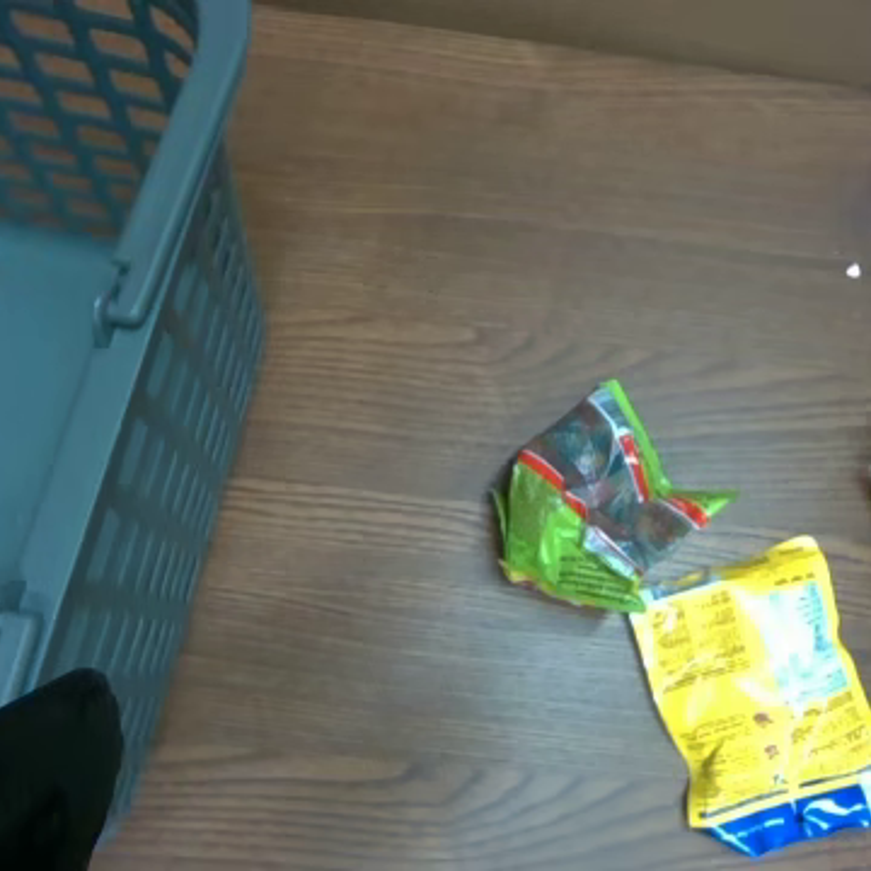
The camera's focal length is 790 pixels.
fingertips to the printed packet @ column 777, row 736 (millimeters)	436
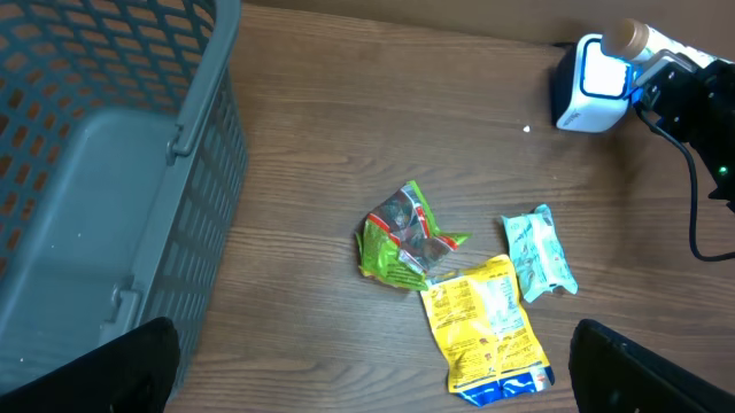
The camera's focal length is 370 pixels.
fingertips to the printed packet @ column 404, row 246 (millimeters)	380
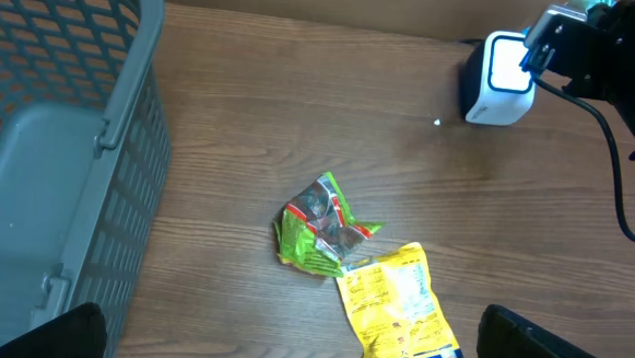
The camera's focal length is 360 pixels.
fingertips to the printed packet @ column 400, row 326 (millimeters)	435
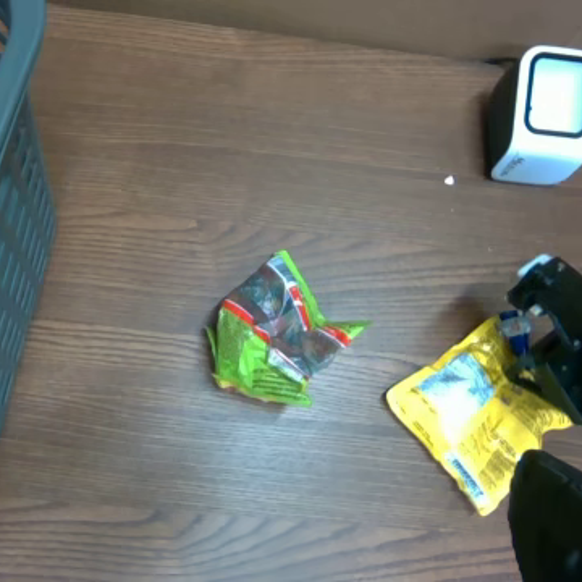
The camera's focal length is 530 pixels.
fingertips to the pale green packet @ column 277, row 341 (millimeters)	391
